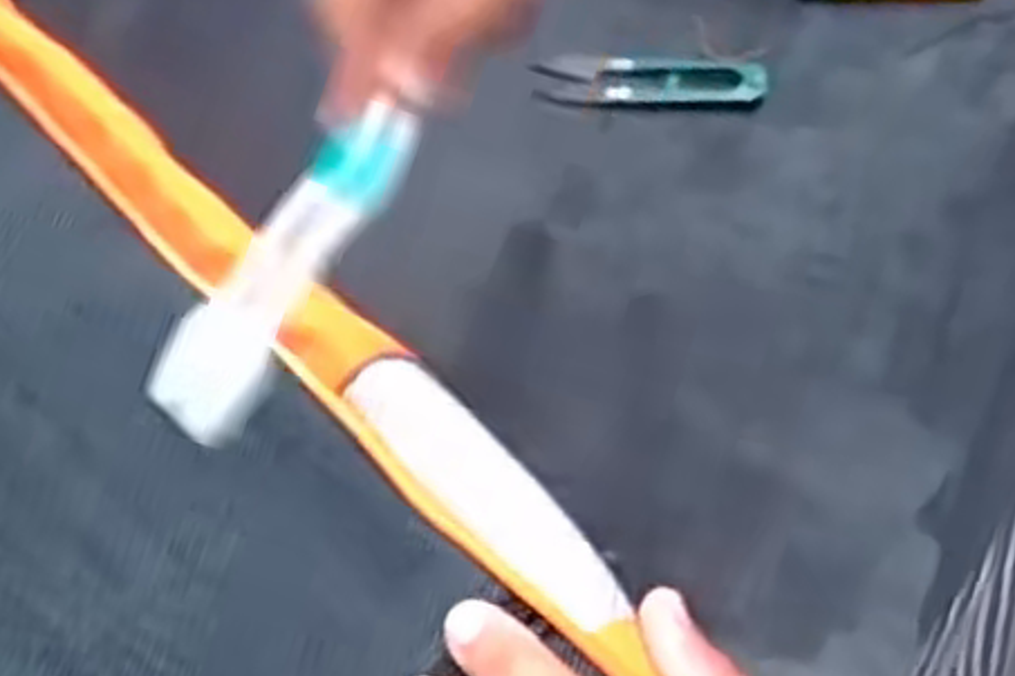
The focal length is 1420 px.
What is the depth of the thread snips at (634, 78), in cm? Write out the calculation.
Opposite edges: (538, 76), (768, 84)
Real span across the line of sight: about 10.1 cm
Span in the image = sqrt((768 - 538)^2 + (84 - 76)^2) = 230 px
Distance = focal length * real span / span in the image = 1420 * 10.1 / 230 = 62.4 cm
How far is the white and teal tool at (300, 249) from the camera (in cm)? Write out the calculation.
Opposite edges: (391, 100), (177, 428)
Real span across the line of sight: about 10.4 cm
Span in the image = sqrt((391 - 177)^2 + (428 - 100)^2) = 392 px
Distance = focal length * real span / span in the image = 1420 * 10.4 / 392 = 37.7 cm
